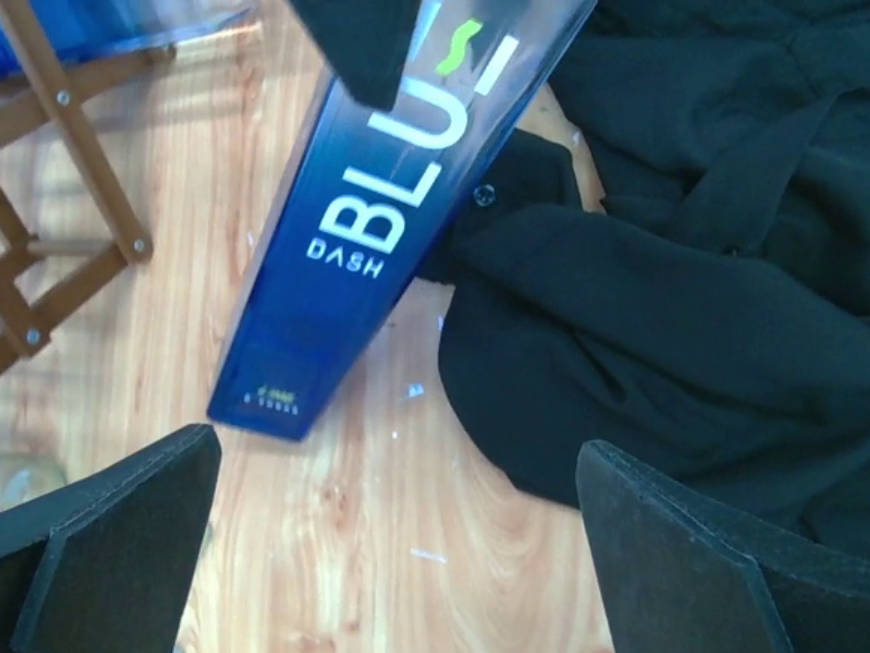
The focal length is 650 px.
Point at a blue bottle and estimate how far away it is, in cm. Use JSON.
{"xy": [390, 168], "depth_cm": 21.6}
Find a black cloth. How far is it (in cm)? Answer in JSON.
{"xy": [755, 328], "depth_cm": 24.8}
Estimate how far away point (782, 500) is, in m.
0.256
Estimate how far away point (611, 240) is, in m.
0.284
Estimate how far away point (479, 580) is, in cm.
35.2
